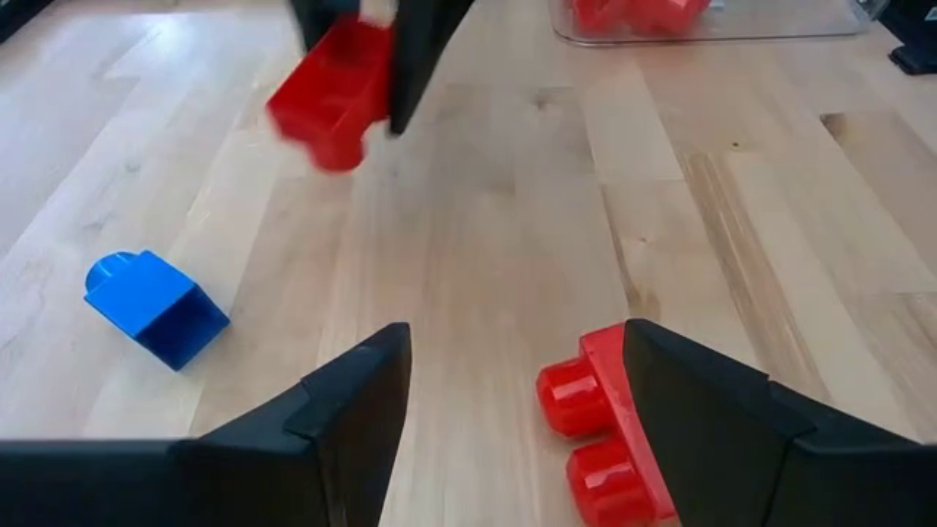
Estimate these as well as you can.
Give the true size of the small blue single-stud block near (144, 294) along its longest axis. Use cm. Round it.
6 cm
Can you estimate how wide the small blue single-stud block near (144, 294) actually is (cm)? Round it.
3 cm
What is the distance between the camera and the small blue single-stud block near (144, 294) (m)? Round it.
0.20 m
